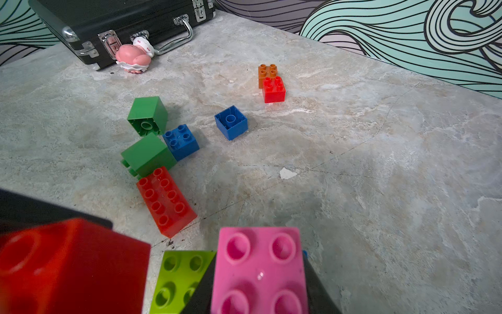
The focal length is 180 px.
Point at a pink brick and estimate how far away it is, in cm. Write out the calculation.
Position in the image: (257, 271)
Edge pixels: (215, 270), (304, 270)
Size in pixels = 304 - 215 = 89 px
Real size ≈ 3.2 cm
Distance = focal length × real size / size in pixels = 180 × 3.2 / 89 = 6.5 cm
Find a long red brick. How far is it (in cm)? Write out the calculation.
Position in the image: (166, 201)
Edge pixels: (147, 176), (182, 229)
Size in pixels = √((182 - 147)² + (229 - 176)²) = 64 px
Real size ≈ 6.9 cm
Distance = focal length × real size / size in pixels = 180 × 6.9 / 64 = 19.4 cm
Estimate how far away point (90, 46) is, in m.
0.301
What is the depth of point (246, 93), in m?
0.288
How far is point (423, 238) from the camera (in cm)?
17.8
